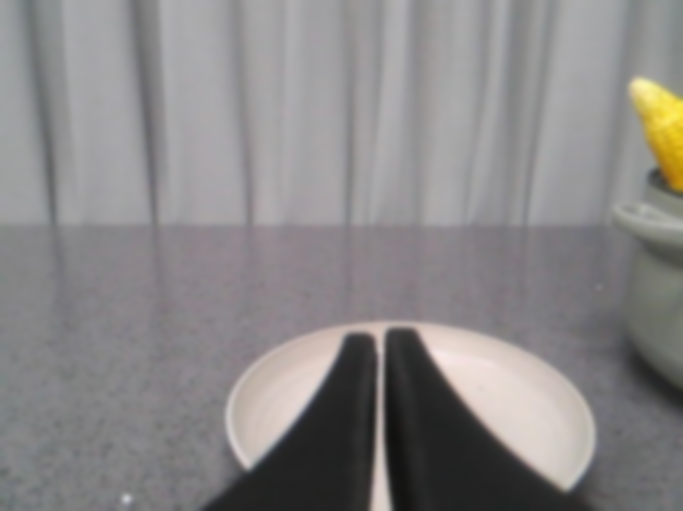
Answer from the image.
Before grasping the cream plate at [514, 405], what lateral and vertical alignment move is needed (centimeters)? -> right: 8.2 and down: 16.4
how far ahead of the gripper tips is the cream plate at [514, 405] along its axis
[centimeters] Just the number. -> 19.3
